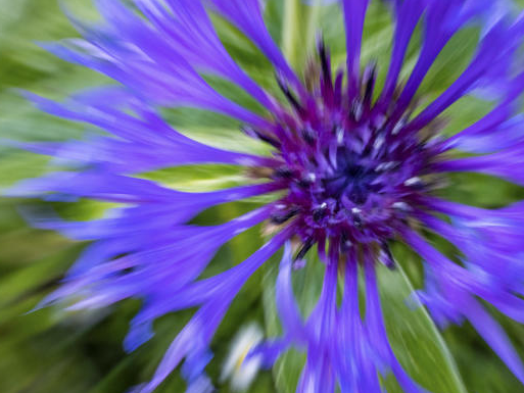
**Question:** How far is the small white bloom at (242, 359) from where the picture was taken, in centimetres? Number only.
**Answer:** 11.8

